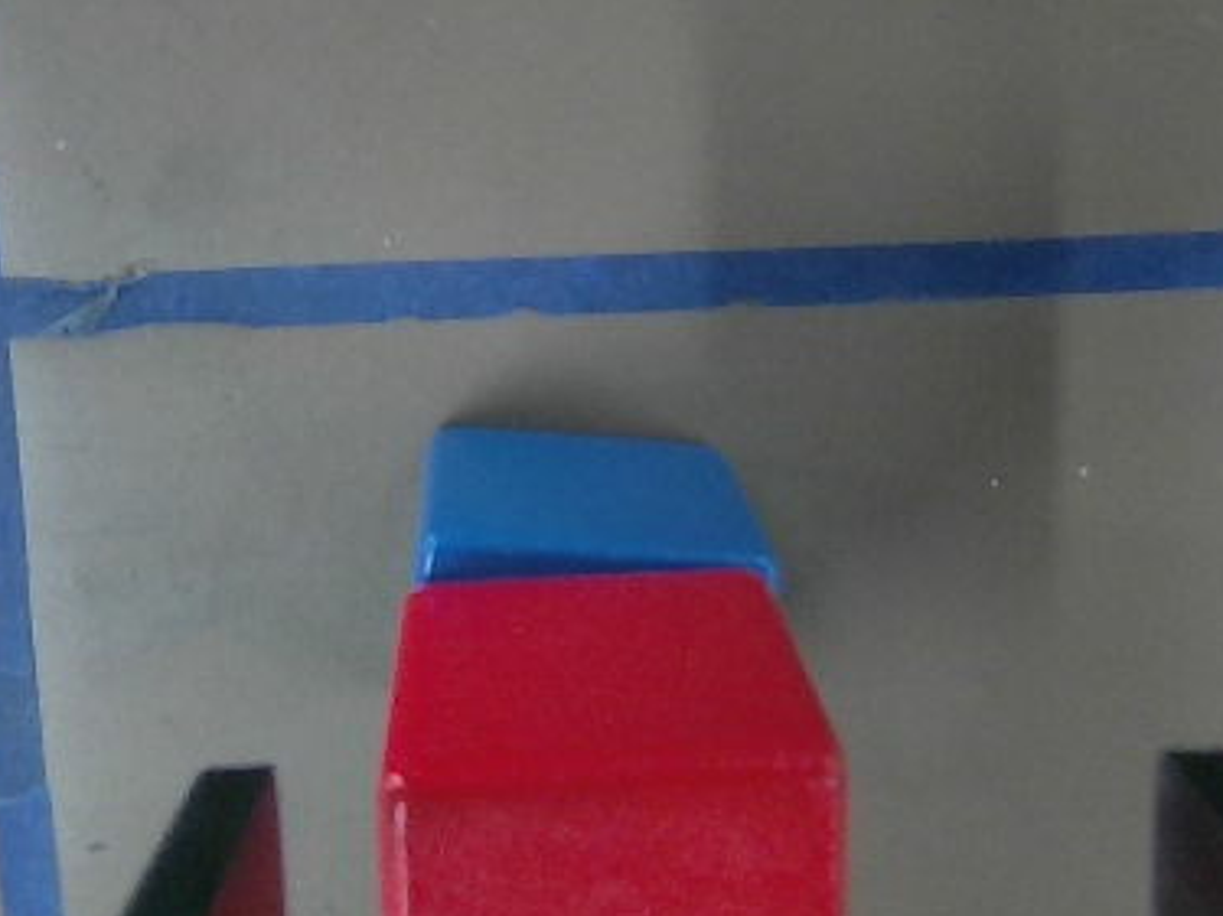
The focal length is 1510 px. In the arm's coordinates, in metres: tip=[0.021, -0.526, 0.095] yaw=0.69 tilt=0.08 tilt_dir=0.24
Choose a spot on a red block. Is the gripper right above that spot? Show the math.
Red block: pixel (614, 767)
Going straight down, the gripper lands at: (711, 810)
Offset right in the image ≈ -0.010 m
Offset up in the image ≈ 0.004 m
Image right, in the arm's axes = (cos(yaw), sin(yaw)) = (cos(0.69), sin(0.69)) = (0.771, 0.637)
Image up, in the arm's axes = (-sin(yaw), cos(yaw)) = (-0.637, 0.771)
Move = offset right * image right + offset up * image up = -0.010 * (0.771, 0.637) + 0.004 * (-0.637, 0.771) = (-0.010, -0.003) m
New position = tip + move = (0.021, -0.526) + (-0.010, -0.003) = (0.011, -0.529) m
Distance to move = sqrt((-0.010)^2 + (-0.003)^2) = 0.010 m
Lined up (within 0.02 m)? 0.010 < 0.02, so yes
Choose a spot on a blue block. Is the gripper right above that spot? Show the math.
Blue block: pixel (513, 500)
Going straight down, the gripper lands at: (711, 810)
Offset right in the image ≈ -0.019 m
Offset up in the image ≈ 0.016 m
Image right, in the arm's axes = (cos(yaw), sin(yaw)) = (cos(0.69), sin(0.69)) = (0.771, 0.637)
Image up, in the arm's axes = (-sin(yaw), cos(yaw)) = (-0.637, 0.771)
Move = offset right * image right + offset up * image up = -0.019 * (0.771, 0.637) + 0.016 * (-0.637, 0.771) = (-0.025, 0.000) m
New position = tip + move = (0.021, -0.526) + (-0.025, 0.000) = (-0.004, -0.526) m
Distance to move = sqrt((-0.025)^2 + 0.000^2) = 0.025 m
Lined up (within 0.02 m)? 0.025 >= 0.02, so no
